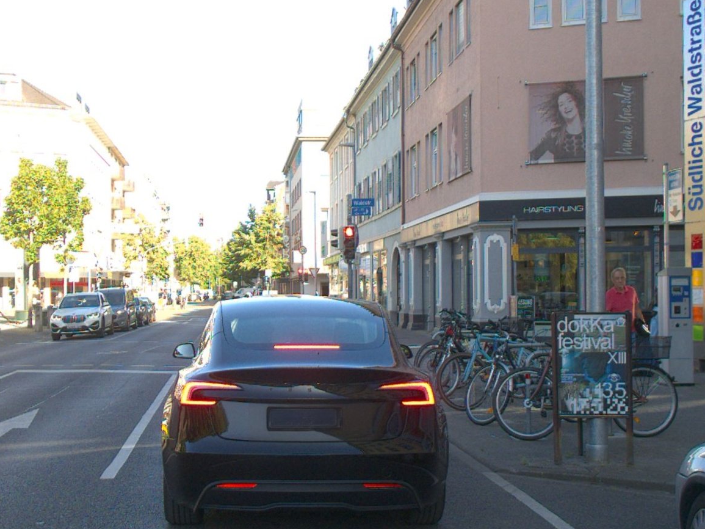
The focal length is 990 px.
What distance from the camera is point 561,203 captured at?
1072 inches

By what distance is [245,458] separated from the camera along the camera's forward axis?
5.59m

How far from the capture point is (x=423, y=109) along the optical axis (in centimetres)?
3612

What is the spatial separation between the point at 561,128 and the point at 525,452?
19.2 meters

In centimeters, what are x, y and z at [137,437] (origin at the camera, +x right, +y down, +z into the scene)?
(-223, 172, 1006)

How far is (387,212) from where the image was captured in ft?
145

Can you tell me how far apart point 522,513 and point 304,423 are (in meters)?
2.01

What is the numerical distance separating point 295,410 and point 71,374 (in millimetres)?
13153

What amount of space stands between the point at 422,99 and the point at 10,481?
29893 mm

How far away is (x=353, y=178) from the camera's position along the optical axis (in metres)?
56.9

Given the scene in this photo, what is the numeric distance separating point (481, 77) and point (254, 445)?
23482 mm

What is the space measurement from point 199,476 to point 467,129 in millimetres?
24489

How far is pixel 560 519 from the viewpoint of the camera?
6.66 meters

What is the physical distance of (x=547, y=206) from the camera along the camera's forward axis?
2735 cm

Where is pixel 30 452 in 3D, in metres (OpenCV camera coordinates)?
(-3.04, 1.69, 9.08)

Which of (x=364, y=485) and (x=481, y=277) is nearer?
(x=364, y=485)

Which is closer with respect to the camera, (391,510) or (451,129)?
(391,510)

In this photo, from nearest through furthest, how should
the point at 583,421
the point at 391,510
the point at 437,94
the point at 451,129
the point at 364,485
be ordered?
the point at 364,485 → the point at 391,510 → the point at 583,421 → the point at 451,129 → the point at 437,94

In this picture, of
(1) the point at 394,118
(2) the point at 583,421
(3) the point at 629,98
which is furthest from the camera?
(1) the point at 394,118

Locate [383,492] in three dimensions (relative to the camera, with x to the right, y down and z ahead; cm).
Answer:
(17, 123, 561)

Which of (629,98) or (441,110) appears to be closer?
(629,98)

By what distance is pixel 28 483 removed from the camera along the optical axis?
7644mm

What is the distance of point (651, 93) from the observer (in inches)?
1058
